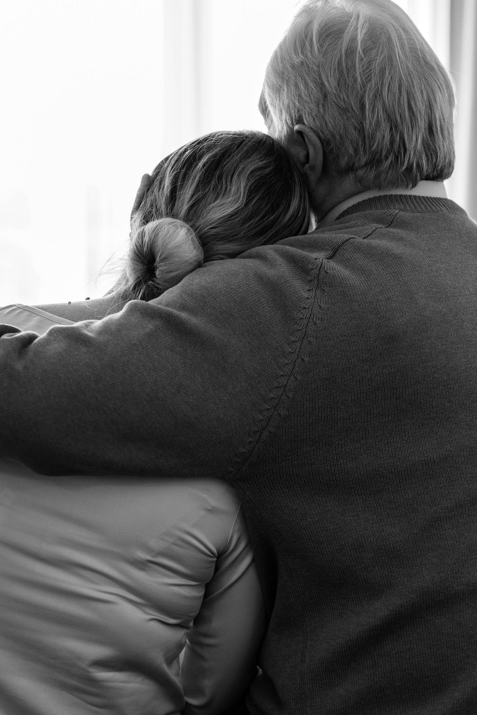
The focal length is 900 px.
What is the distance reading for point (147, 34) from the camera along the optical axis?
94.6 inches

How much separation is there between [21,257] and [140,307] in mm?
1554

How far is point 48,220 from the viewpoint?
2353mm

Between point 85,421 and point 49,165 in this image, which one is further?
point 49,165

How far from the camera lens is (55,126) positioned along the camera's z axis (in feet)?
7.68

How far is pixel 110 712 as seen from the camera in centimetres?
89

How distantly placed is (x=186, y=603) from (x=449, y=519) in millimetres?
271

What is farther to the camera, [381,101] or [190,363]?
[381,101]

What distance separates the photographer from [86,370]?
32.8 inches

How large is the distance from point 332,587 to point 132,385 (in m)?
0.29

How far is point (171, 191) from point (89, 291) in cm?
123

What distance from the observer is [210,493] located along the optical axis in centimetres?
89

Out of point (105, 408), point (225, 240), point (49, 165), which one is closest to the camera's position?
point (105, 408)

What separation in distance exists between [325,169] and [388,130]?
0.10 m

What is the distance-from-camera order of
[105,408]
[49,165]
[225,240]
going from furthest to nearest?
[49,165], [225,240], [105,408]

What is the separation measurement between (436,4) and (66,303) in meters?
1.97

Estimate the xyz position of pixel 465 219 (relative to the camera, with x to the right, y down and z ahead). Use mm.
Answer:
(255, -154, 1007)

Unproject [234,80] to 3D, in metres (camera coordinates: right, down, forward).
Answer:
(-0.01, -0.77, 2.50)

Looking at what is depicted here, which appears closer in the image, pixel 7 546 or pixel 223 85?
pixel 7 546

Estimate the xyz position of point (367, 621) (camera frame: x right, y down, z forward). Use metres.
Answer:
(0.12, 0.25, 0.88)

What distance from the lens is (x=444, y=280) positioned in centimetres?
91

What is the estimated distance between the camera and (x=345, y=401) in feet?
2.82

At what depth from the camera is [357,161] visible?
1053 mm
